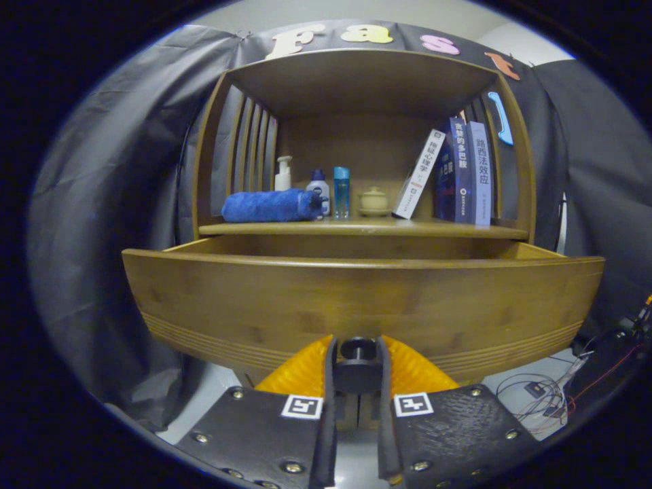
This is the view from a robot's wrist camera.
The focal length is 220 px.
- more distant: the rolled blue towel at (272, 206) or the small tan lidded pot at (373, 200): the small tan lidded pot
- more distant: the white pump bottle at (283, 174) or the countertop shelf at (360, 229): the white pump bottle
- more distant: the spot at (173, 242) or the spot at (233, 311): the spot at (173, 242)
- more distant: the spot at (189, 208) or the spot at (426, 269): the spot at (189, 208)
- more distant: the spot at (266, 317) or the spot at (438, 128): the spot at (438, 128)
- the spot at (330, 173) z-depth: 62.6 cm
